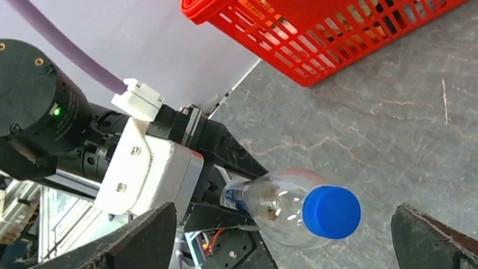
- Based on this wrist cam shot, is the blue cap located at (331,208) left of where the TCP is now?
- no
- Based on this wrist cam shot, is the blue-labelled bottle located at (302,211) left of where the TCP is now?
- no
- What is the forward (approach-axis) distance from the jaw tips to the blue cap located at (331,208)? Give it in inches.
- Around 1.4 in to go.
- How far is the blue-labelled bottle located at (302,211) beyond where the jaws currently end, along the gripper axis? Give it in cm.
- Still 4.0 cm.
